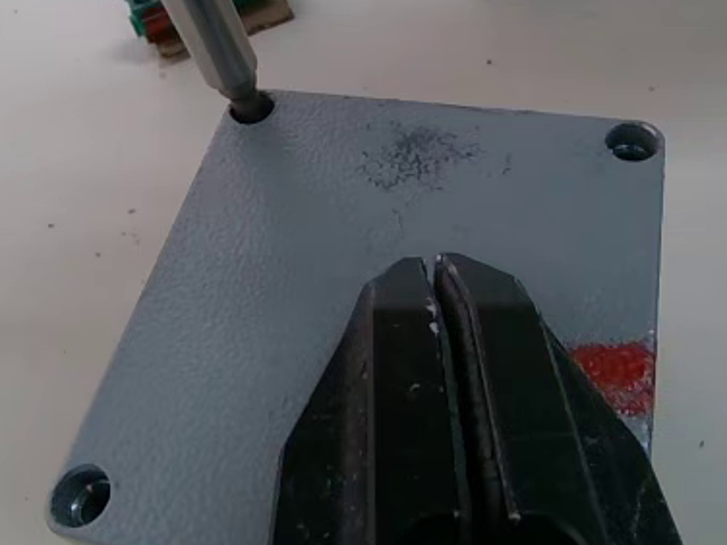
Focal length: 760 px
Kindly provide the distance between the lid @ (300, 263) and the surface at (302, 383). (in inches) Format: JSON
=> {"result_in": 0.7}
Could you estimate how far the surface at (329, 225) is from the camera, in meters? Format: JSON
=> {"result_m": 0.113}
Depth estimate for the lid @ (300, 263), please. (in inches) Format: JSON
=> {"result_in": 4.3}
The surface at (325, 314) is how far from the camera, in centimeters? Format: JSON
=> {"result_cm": 10.5}
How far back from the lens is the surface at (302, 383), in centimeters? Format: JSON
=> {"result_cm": 10.0}
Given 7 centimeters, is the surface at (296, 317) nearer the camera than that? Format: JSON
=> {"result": false}
